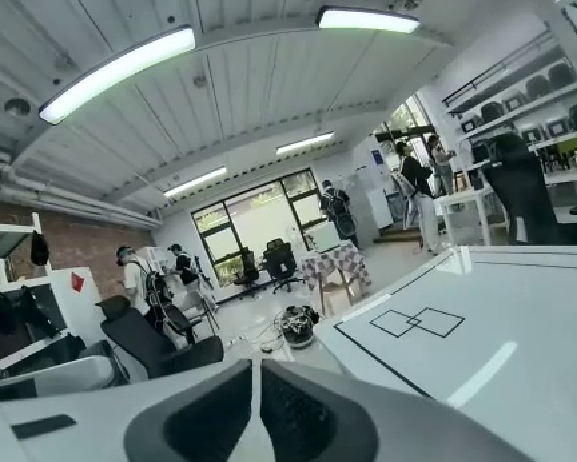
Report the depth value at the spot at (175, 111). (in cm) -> 211.2 cm
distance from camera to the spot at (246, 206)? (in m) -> 4.828 m
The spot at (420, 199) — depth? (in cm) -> 274.3 cm
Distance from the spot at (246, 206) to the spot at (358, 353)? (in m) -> 4.705 m
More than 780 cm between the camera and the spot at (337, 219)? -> nope
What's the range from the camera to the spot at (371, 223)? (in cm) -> 554.8 cm
